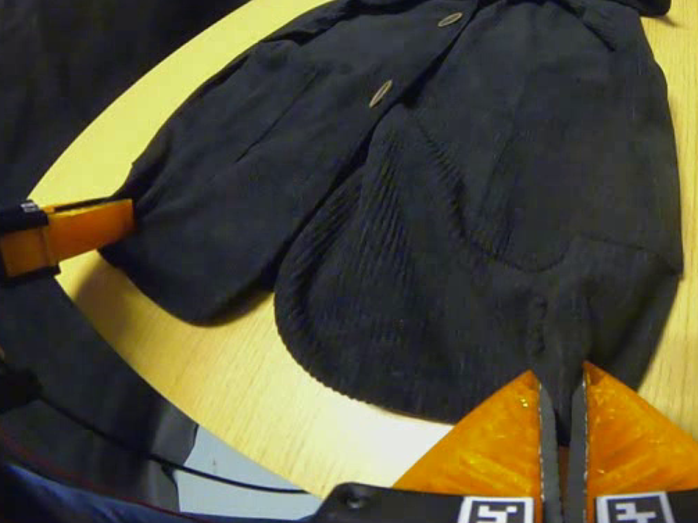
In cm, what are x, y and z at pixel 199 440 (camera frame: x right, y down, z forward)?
(-33.2, 38.0, 78.8)

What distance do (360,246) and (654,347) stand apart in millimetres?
120

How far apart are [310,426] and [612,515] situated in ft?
0.399

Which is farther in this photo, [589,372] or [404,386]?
[404,386]

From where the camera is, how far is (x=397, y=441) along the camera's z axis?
14.7cm

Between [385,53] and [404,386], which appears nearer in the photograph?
[404,386]

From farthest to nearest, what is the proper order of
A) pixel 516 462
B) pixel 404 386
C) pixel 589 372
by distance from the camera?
pixel 404 386 → pixel 589 372 → pixel 516 462

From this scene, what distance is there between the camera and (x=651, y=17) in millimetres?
241

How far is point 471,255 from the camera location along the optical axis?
166mm

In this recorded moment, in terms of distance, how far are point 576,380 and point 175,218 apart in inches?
9.12

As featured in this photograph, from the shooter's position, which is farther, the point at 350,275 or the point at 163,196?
the point at 163,196

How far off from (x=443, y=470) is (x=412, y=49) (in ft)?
0.939

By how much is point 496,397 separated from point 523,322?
0.036m

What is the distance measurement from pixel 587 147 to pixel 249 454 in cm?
21.0

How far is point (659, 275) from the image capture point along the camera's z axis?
0.131 metres

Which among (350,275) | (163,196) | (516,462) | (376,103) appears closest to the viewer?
(516,462)

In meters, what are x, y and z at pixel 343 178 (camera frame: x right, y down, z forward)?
(-0.004, -0.045, 0.223)

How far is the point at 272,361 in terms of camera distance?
188mm

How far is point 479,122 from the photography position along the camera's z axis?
21.3 centimetres

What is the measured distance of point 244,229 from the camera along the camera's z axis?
23.1 centimetres

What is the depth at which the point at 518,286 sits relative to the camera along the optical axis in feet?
0.492

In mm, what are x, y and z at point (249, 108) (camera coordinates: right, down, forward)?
(-81, -118, 314)

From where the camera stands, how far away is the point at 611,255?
14.1 cm
